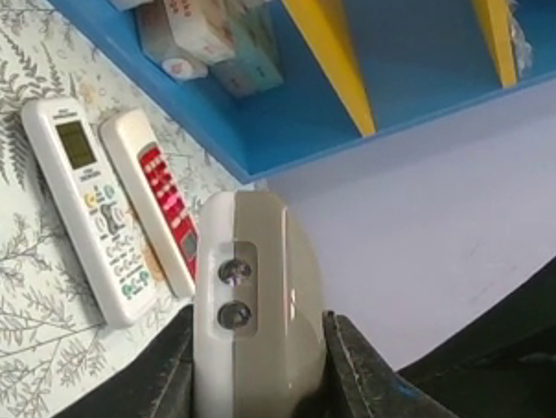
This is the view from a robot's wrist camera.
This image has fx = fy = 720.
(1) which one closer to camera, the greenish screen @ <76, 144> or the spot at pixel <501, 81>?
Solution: the greenish screen @ <76, 144>
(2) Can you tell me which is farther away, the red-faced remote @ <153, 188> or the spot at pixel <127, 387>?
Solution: the red-faced remote @ <153, 188>
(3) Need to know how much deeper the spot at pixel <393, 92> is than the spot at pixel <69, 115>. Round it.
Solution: 12 inches
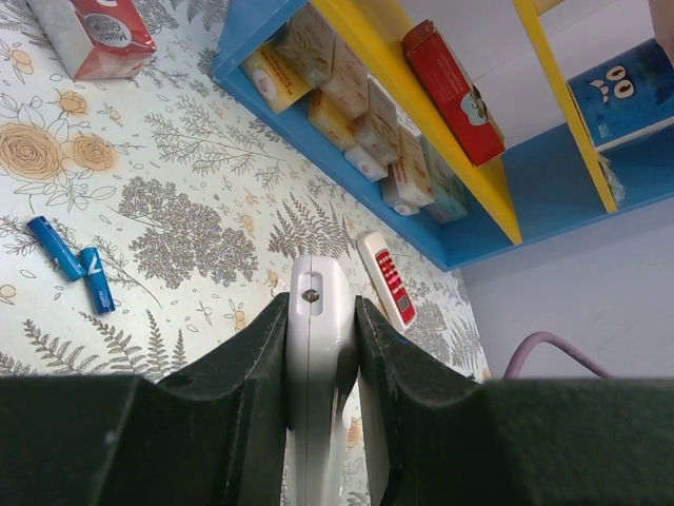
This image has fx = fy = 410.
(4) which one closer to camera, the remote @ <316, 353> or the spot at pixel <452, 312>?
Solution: the remote @ <316, 353>
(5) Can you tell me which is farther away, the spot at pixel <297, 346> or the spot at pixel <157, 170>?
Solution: the spot at pixel <157, 170>
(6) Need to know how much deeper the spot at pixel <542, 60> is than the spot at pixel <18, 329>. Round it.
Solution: 7 inches
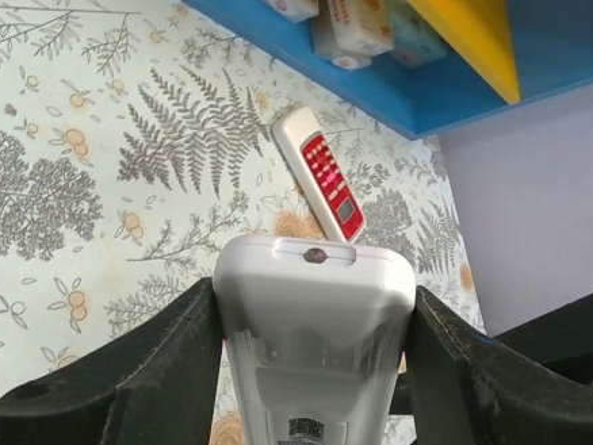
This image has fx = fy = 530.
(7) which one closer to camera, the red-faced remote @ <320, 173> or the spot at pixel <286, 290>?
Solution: the spot at pixel <286, 290>
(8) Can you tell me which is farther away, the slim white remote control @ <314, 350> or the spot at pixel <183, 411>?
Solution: the slim white remote control @ <314, 350>
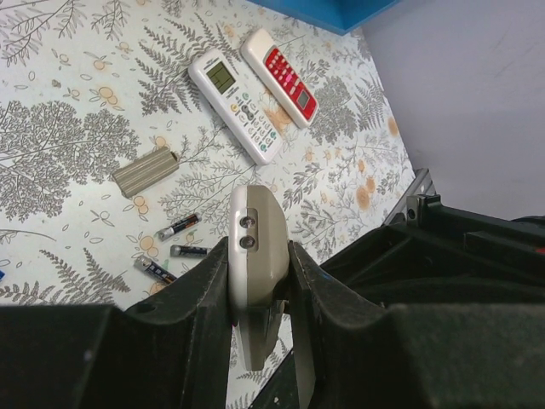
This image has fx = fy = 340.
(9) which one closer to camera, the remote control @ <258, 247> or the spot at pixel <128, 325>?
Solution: the spot at pixel <128, 325>
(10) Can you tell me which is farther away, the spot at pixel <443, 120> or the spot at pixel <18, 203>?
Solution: the spot at pixel <443, 120>
